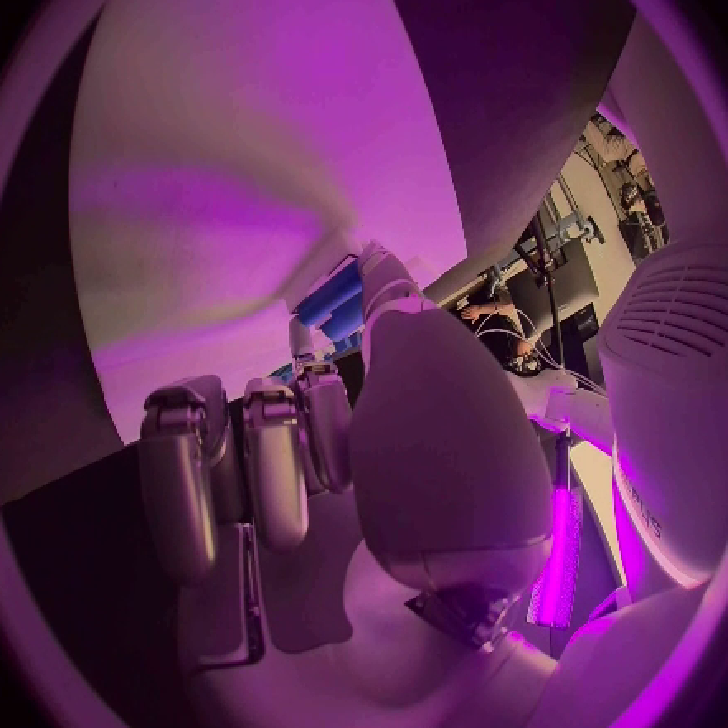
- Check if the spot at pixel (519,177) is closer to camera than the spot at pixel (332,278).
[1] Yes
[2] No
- 2
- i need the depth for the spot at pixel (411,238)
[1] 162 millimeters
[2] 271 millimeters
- 1
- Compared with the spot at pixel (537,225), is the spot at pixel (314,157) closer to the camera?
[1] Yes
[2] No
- 1
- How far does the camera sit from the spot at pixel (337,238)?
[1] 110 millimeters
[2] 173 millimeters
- 1
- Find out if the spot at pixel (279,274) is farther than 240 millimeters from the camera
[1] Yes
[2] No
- 2
